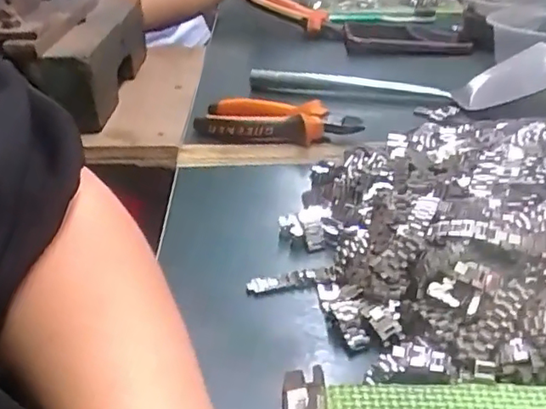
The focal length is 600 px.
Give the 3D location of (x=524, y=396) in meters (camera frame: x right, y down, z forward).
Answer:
(0.122, 0.093, 0.294)

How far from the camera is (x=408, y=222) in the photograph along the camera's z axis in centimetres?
36.6

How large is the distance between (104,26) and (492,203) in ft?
1.59

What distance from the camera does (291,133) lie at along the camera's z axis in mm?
535

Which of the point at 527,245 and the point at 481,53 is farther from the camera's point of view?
the point at 481,53

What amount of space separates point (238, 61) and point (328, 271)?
797 mm

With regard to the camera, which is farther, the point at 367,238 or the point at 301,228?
the point at 301,228

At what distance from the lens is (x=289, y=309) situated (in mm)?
363

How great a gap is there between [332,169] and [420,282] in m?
0.17

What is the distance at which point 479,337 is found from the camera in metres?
0.31

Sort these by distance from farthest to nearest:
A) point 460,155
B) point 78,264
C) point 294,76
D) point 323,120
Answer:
point 294,76, point 323,120, point 460,155, point 78,264

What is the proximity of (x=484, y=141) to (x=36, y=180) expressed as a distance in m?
0.33

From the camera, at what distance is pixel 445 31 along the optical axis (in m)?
0.92

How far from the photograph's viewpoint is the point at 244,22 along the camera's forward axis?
978 millimetres

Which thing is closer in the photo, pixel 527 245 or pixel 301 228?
pixel 527 245

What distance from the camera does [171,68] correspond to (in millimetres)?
809

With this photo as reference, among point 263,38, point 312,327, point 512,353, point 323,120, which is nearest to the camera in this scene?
point 512,353

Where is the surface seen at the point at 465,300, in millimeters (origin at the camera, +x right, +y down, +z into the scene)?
(103, 52, 325)

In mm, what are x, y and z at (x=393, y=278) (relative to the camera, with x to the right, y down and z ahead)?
(69, 42, 345)

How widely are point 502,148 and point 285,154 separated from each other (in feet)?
0.59

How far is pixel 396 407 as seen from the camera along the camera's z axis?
0.29 meters

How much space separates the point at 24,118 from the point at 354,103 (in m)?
0.44

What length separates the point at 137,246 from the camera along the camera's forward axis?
28.6 centimetres
